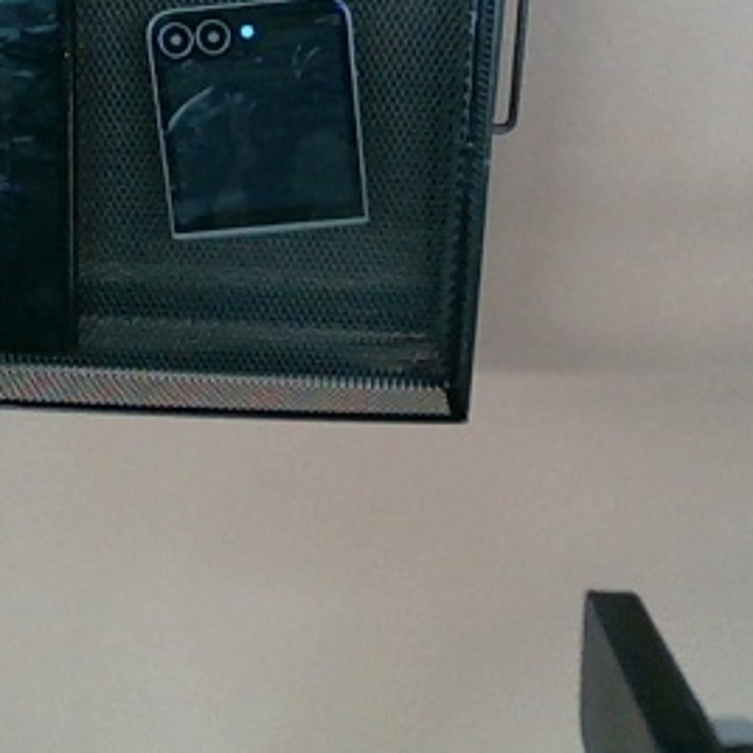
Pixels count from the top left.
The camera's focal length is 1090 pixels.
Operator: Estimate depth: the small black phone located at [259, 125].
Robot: 38.4 centimetres or so.
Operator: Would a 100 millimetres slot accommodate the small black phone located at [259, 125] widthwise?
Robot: yes
